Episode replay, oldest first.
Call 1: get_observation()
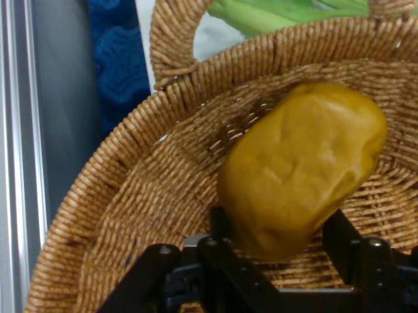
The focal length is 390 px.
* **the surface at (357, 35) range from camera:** 6.8 inches
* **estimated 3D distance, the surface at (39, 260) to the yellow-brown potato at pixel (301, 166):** 4.7 inches
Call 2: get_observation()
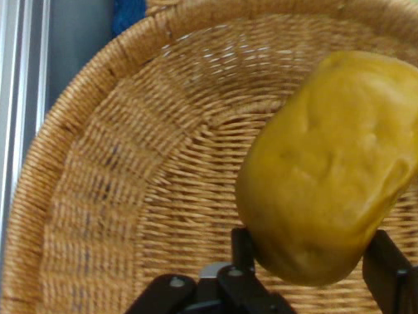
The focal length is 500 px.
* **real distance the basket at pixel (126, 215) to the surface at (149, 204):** 0.7 inches
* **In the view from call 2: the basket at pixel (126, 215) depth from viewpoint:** 12.8 inches
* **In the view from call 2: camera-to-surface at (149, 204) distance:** 13.1 inches
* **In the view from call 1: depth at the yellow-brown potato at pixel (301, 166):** 6.1 inches
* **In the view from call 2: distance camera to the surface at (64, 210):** 11.8 inches
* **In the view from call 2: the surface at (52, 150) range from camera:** 11.4 inches
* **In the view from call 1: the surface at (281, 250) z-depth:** 6.5 inches
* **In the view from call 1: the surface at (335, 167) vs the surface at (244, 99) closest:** the surface at (335, 167)
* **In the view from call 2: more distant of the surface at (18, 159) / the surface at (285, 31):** the surface at (18, 159)
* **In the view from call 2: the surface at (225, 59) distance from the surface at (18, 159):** 10.5 inches
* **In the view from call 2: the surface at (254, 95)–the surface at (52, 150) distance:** 5.2 inches
